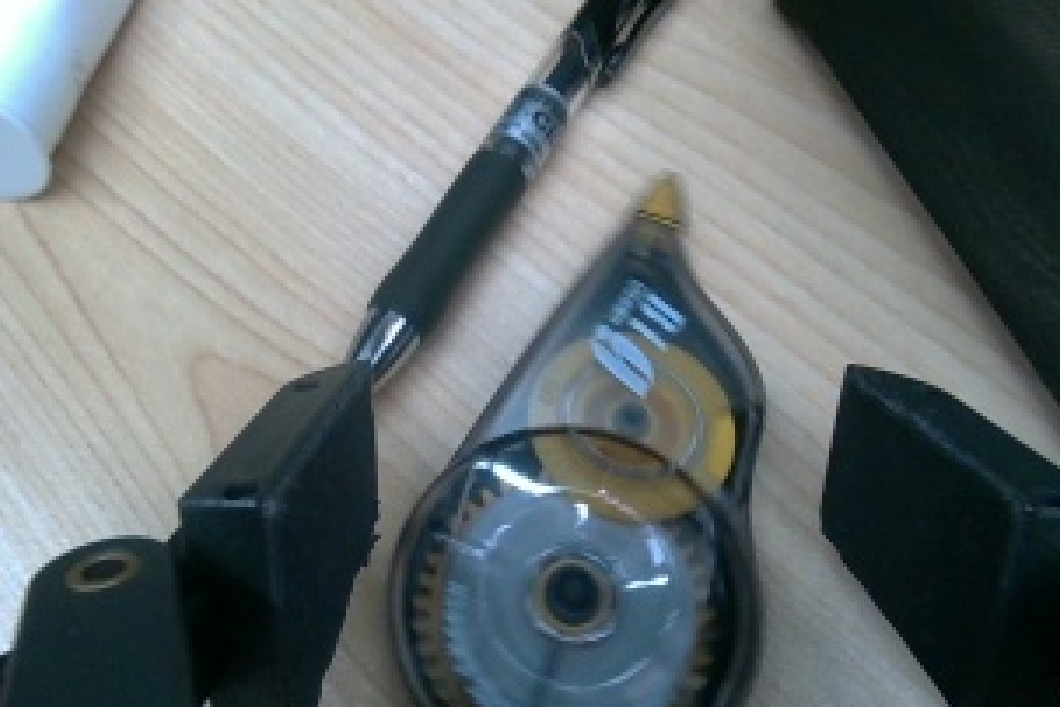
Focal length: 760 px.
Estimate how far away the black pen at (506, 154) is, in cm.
13.3
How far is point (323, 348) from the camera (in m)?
0.129
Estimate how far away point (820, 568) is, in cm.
11.7
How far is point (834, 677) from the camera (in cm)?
11.0
